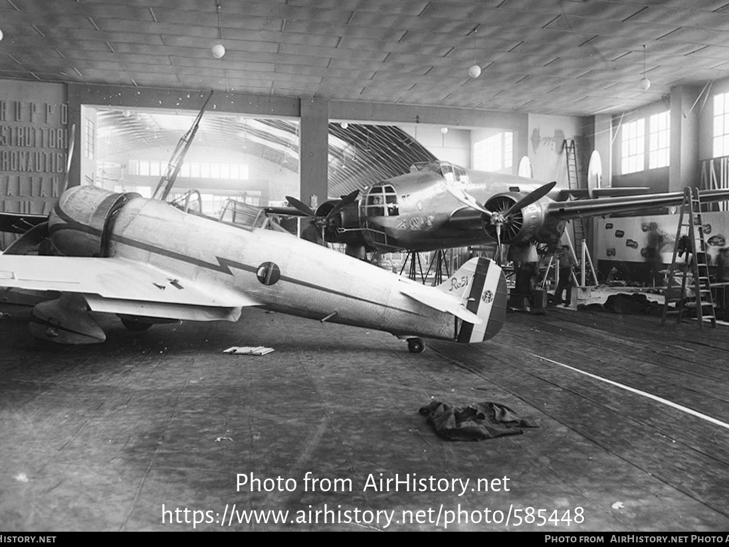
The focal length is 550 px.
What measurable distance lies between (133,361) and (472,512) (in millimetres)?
4805

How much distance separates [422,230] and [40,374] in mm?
8243

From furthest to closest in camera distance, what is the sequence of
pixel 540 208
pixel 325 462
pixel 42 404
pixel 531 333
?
pixel 540 208, pixel 531 333, pixel 42 404, pixel 325 462

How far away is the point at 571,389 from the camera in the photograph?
526 centimetres

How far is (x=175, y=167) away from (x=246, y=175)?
3377cm

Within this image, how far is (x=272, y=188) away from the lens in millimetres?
43365

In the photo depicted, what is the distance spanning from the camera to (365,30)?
12189 millimetres

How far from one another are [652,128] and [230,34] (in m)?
13.6

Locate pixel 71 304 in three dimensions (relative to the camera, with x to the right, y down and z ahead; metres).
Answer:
(-3.58, 0.37, 6.82)

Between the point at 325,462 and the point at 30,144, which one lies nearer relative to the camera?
the point at 325,462

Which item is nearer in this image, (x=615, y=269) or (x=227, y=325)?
(x=227, y=325)

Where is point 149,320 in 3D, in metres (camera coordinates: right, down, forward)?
(-2.83, 0.62, 7.34)

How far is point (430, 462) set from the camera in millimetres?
3361

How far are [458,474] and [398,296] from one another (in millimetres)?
3471

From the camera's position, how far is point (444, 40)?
12724mm

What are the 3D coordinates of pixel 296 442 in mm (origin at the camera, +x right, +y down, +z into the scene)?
(-452, 1127, 3701)

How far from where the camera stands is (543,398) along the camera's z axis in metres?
4.96

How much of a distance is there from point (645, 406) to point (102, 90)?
56.1 ft

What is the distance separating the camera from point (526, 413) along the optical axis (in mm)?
4488

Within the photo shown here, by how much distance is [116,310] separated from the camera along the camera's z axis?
6297 millimetres

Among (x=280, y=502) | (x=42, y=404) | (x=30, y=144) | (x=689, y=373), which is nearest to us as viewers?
(x=280, y=502)

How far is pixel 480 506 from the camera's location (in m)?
2.79

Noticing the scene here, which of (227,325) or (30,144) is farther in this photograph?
(30,144)
